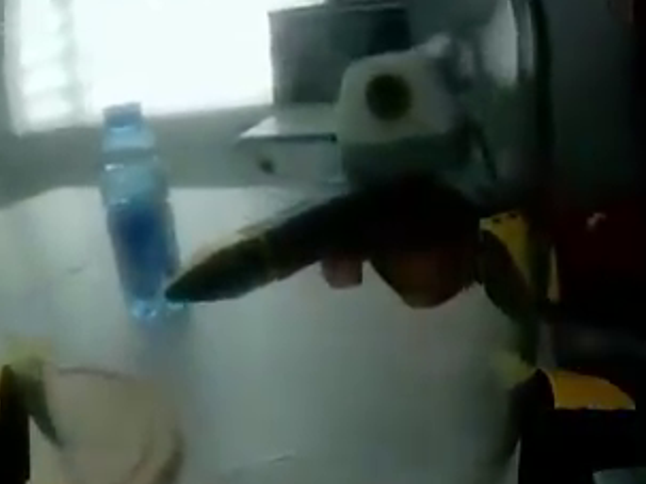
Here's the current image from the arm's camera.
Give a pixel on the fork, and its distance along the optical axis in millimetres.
I can't spot any fork.
Where in the image do you see a blue Mizone bottle, and how far from the camera (in millimetres)?
(137,218), 401 millimeters
